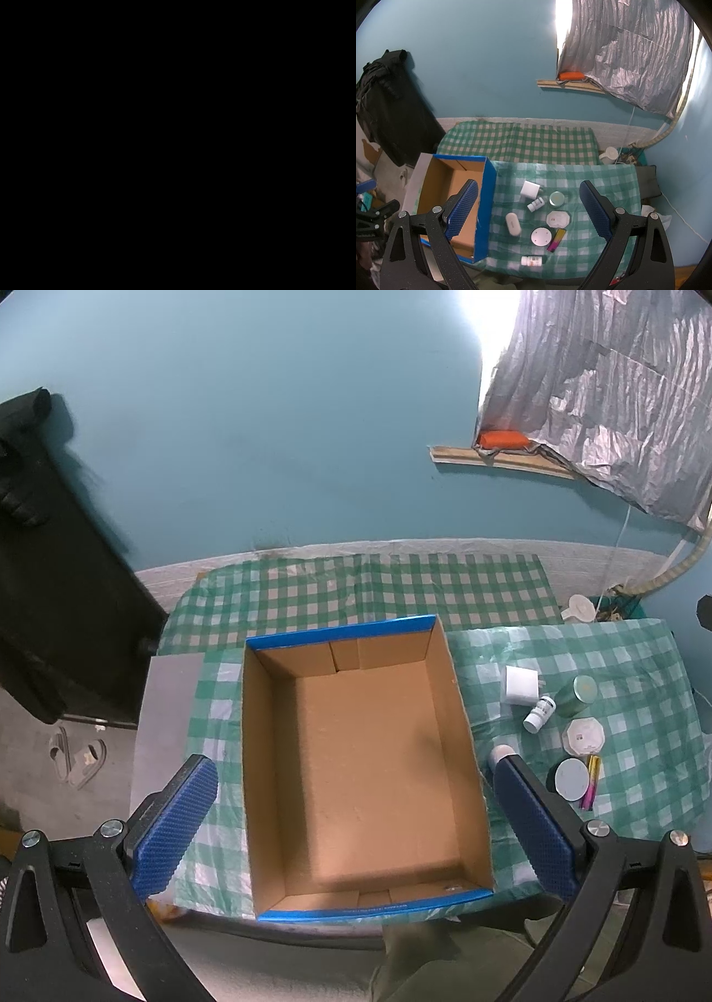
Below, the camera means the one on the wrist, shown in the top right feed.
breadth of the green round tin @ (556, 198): 4 centimetres
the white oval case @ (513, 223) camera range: 34 centimetres
